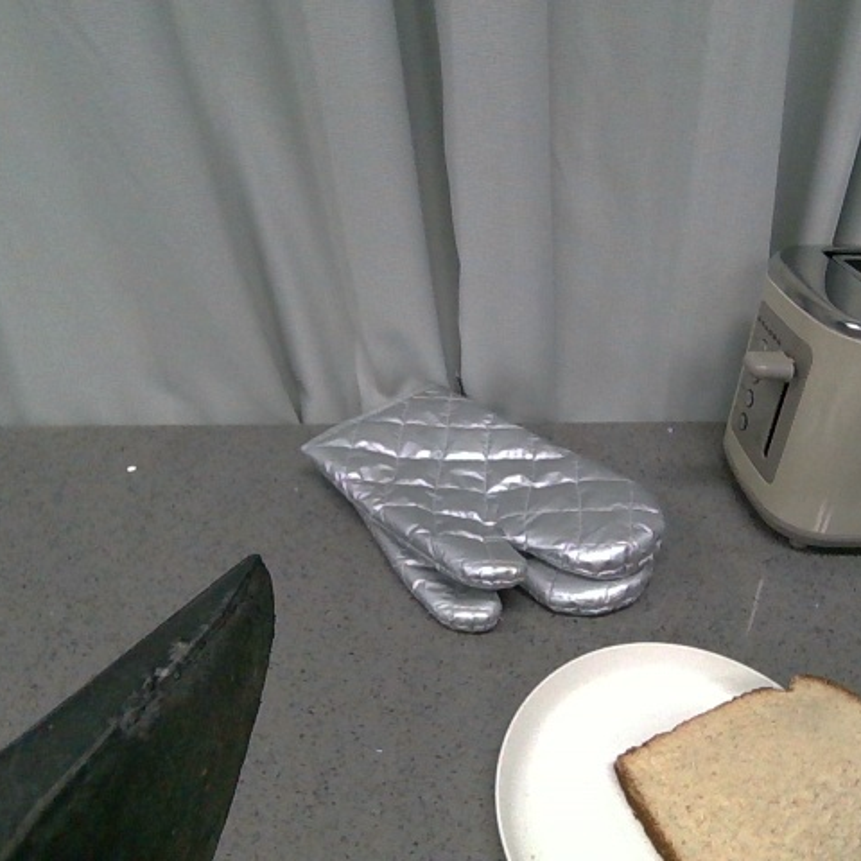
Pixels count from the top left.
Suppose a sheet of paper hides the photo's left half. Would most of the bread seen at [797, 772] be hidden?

no

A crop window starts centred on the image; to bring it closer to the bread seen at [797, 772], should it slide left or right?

right

